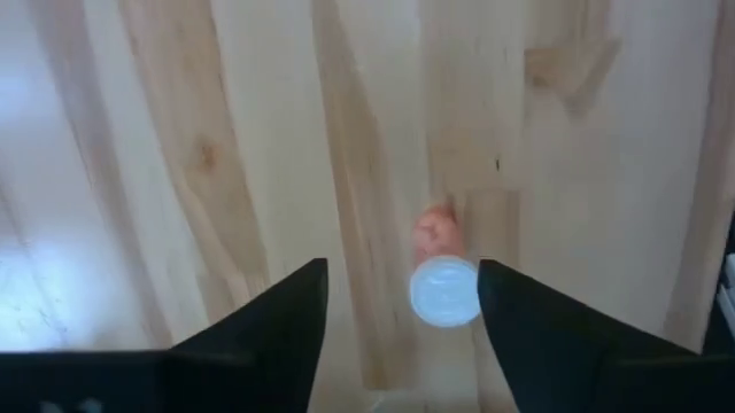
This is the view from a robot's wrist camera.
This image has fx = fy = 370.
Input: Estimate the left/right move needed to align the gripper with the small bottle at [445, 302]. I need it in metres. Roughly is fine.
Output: right by 0.02
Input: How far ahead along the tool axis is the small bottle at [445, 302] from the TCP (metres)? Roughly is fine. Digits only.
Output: 0.02
